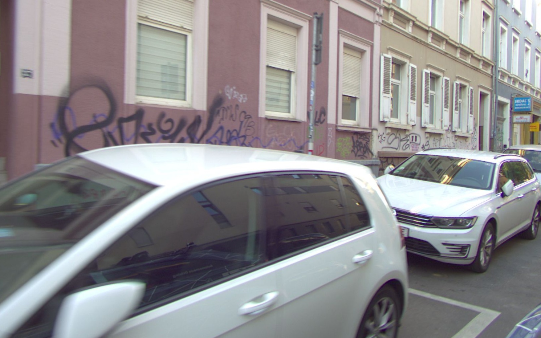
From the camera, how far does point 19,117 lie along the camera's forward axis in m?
4.11

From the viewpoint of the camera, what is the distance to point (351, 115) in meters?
9.58

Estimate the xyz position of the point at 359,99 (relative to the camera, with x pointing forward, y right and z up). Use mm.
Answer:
(9877, 2382, 1814)

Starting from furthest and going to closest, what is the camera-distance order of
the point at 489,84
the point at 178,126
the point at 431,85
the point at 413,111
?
the point at 489,84 → the point at 431,85 → the point at 413,111 → the point at 178,126

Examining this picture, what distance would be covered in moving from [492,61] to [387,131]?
9.56m

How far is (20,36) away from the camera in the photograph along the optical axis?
160 inches

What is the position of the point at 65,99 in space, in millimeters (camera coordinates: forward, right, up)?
(4407, -2653, 859)

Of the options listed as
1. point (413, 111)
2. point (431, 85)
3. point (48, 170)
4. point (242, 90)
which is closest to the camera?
point (48, 170)

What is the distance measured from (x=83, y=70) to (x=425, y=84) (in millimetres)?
10704

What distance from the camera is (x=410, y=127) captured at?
11538 mm

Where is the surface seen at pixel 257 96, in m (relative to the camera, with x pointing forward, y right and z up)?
(6.84, -0.26, 1.33)

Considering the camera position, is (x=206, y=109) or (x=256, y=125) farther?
(x=256, y=125)

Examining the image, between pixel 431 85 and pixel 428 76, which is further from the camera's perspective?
pixel 431 85

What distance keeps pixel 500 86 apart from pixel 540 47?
9.19 meters

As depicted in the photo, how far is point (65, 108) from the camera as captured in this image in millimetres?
4398

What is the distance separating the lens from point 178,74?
5.93m

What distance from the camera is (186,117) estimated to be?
5790 millimetres

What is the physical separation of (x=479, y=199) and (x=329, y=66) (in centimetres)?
457

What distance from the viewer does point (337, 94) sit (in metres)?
8.60

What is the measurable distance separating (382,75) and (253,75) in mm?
4877

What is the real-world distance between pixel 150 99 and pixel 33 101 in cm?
169

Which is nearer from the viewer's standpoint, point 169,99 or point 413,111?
point 169,99

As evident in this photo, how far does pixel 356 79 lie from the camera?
9.64 m
